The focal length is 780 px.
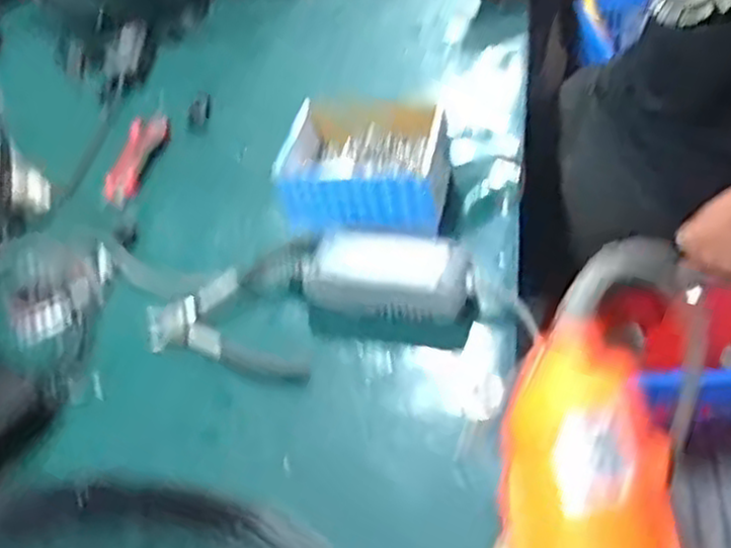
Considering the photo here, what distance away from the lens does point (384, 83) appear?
1.450m

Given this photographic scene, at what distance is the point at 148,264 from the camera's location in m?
0.679

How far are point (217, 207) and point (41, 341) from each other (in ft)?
0.647

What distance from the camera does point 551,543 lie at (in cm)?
24.6

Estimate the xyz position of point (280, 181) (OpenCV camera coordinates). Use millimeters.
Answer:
(-70, -76, 638)

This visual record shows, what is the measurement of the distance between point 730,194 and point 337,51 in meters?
0.843

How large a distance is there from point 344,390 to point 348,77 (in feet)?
3.331

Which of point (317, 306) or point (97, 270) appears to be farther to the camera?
point (97, 270)

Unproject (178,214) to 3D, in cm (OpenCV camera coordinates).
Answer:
(-17.4, -5.5, 72.1)

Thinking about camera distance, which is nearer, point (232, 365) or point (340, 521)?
point (340, 521)

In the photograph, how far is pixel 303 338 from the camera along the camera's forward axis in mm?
571

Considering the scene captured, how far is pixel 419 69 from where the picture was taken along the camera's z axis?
4.578 ft

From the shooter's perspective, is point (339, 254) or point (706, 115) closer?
point (339, 254)

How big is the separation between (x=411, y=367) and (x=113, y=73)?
2.126ft

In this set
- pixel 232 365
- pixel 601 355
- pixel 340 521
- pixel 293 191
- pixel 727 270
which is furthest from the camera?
pixel 727 270

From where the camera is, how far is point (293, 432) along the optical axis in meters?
0.511

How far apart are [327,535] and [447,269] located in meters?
0.211

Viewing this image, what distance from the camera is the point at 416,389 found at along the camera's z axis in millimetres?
530

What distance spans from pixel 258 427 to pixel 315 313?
0.107 meters

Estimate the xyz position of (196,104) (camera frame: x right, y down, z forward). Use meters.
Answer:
(-0.188, -0.189, 0.866)

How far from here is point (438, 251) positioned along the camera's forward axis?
0.568 m

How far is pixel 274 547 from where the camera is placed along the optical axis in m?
0.428

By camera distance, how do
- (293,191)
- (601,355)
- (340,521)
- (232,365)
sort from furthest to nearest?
(293,191), (232,365), (340,521), (601,355)
